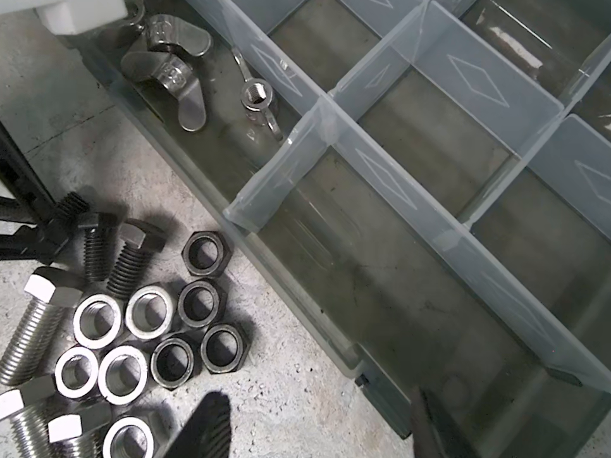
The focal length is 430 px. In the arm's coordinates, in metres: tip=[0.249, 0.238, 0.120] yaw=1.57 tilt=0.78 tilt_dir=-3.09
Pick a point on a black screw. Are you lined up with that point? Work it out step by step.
Black screw: pixel (141, 235)
Where the gripper would land if it went straight down: (322, 362)
Error right in the image ~ -0.085 m
Error up in the image ~ 0.054 m
Image right, in the arm's axes = (cos(yaw), sin(yaw)) = (cos(1.57), sin(1.57)) = (0.001, 1.000)
Image up, in the arm's axes = (-sin(yaw), cos(yaw)) = (-1.000, 0.001)
Move = error right * image right + error up * image up = -0.085 * (0.001, 1.000) + 0.054 * (-1.000, 0.001) = (-0.054, -0.085) m
New position = tip + move = (0.249, 0.238) + (-0.054, -0.085) = (0.195, 0.153) m
Distance to move = sqrt((-0.054)**2 + (-0.085)**2) = 0.101 m
Lined up (within 0.02 m)? 0.101 >= 0.02, so no
